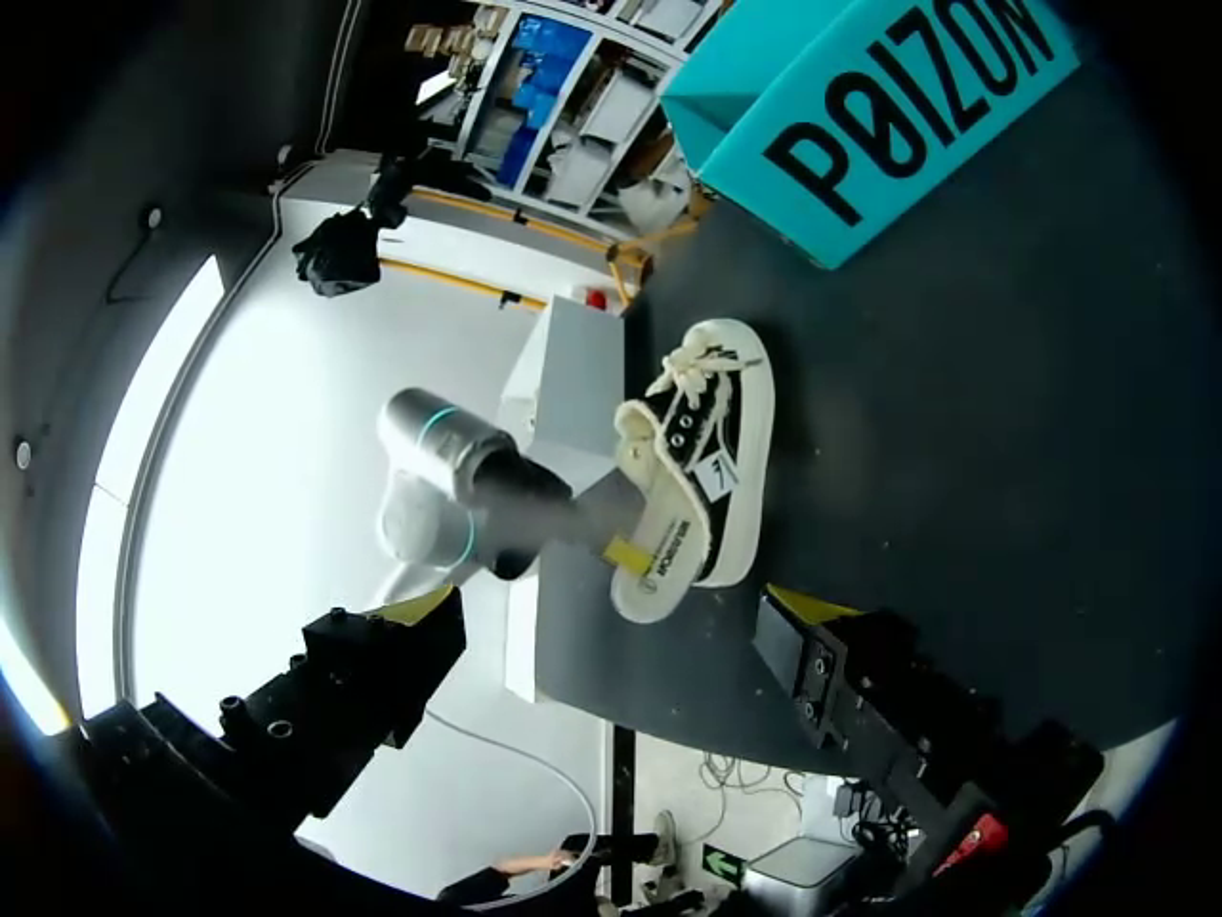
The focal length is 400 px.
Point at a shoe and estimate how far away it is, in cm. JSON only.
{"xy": [697, 434], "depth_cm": 32.3}
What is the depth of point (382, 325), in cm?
177.1
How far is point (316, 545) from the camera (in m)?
1.306
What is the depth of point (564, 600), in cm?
69.0
